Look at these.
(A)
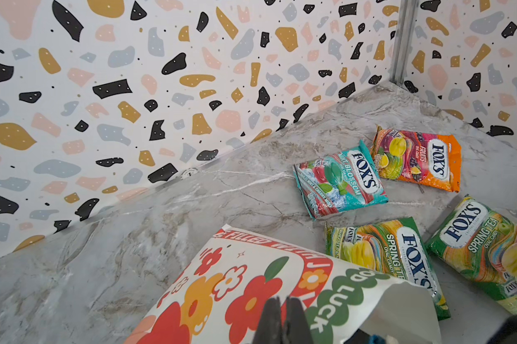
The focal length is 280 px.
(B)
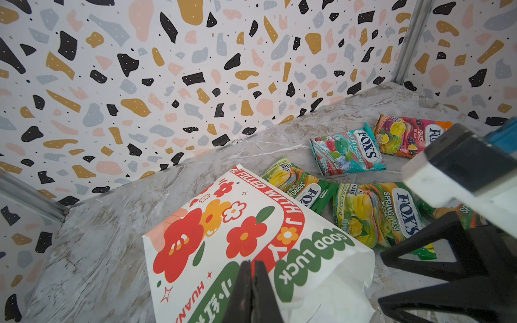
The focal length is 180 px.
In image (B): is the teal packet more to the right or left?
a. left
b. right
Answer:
b
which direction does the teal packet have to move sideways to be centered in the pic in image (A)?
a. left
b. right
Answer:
a
